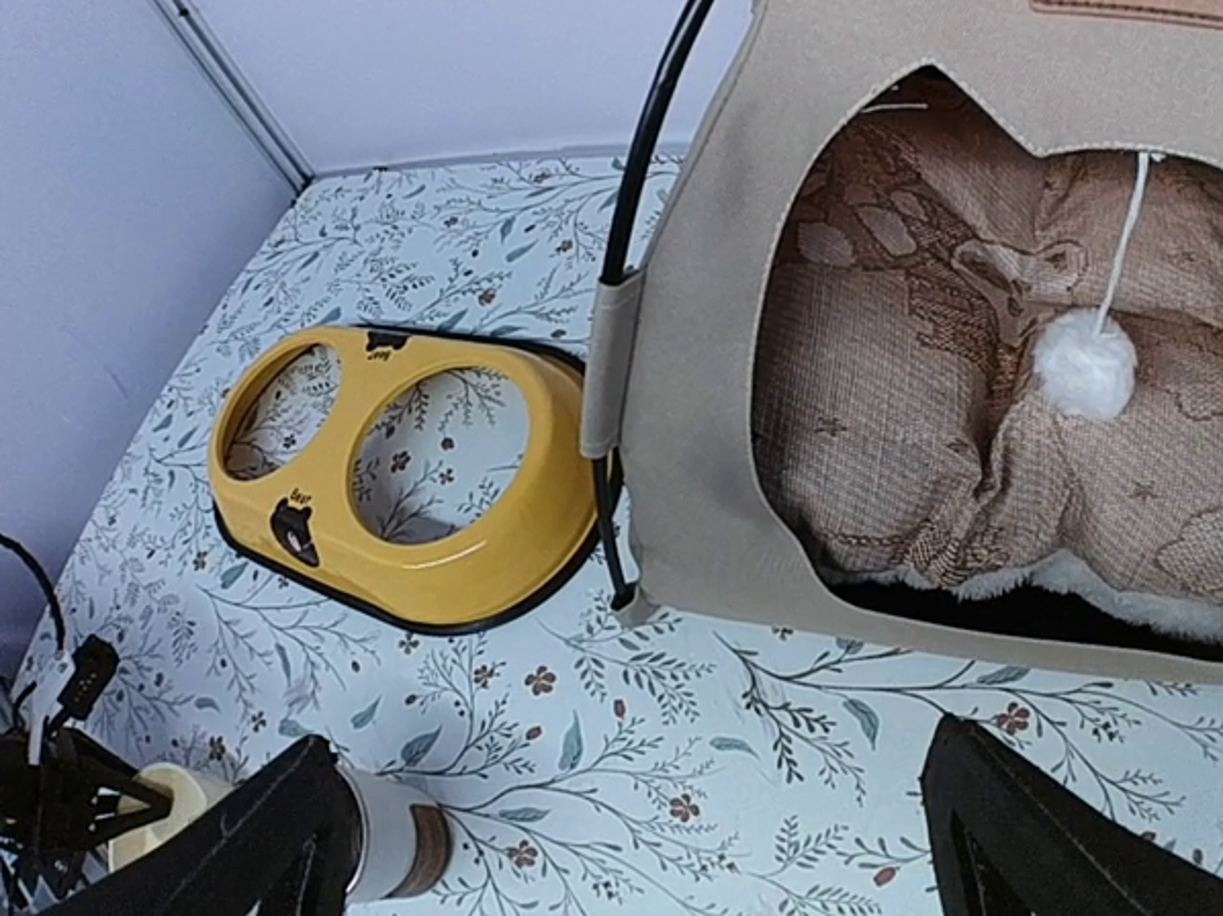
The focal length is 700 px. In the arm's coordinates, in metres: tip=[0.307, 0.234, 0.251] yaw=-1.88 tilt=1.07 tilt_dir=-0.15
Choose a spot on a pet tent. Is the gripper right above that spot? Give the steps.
Pet tent: pixel (718, 367)
Spot straight below the gripper: (791, 817)
Gap right in the picture ≈ 0.008 m, after correcting for the viewing angle (in raw pixels, the point is left of the landing spot)
Gap up in the picture ≈ 0.133 m
Picture right, in the arm's axes = (cos(yaw), sin(yaw)) = (cos(-1.88), sin(-1.88)) = (-0.304, -0.953)
Picture up, in the arm's axes = (-sin(yaw), cos(yaw)) = (0.953, -0.304)
Move = gap right × picture right + gap up × picture up = 0.008 × (-0.304, -0.953) + 0.133 × (0.953, -0.304) = (0.124, -0.048) m
Goal = tip + move = (0.307, 0.234) + (0.124, -0.048) = (0.431, 0.186) m
Length of the move = √(0.124² + (-0.048)²) = 0.133 m
Lined up (within 0.02 m)? 0.133 ≥ 0.02, so no
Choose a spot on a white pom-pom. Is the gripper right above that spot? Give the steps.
White pom-pom: pixel (1082, 367)
Spot straight below the gripper: (791, 817)
Gap right in the picture ≈ 0.139 m
Gap up in the picture ≈ 0.125 m
Picture right, in the arm's axes = (cos(yaw), sin(yaw)) = (cos(-1.88), sin(-1.88)) = (-0.304, -0.953)
Picture up, in the arm's axes = (-sin(yaw), cos(yaw)) = (0.953, -0.304)
Move = gap right × picture right + gap up × picture up = 0.139 × (-0.304, -0.953) + 0.125 × (0.953, -0.304) = (0.077, -0.170) m
Goal = tip + move = (0.307, 0.234) + (0.077, -0.170) = (0.384, 0.064) m
Length of the move = √(0.077² + (-0.170)²) = 0.187 m
Lined up (within 0.02 m)? 0.187 ≥ 0.02, so no
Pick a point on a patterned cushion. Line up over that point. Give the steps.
Patterned cushion: pixel (933, 403)
Spot straight below the gripper: (791, 817)
Gap right in the picture ≈ 0.086 m
Gap up in the picture ≈ 0.143 m
Picture right, in the arm's axes = (cos(yaw), sin(yaw)) = (cos(-1.88), sin(-1.88)) = (-0.304, -0.953)
Picture up, in the arm's axes = (-sin(yaw), cos(yaw)) = (0.953, -0.304)
Move = gap right × picture right + gap up × picture up = 0.086 × (-0.304, -0.953) + 0.143 × (0.953, -0.304) = (0.110, -0.125) m
Goal = tip + move = (0.307, 0.234) + (0.110, -0.125) = (0.417, 0.109) m
Length of the move = √(0.110² + (-0.125)²) = 0.167 m
Lined up to begin with (within 0.02 m)? 0.167 ≥ 0.02, so no
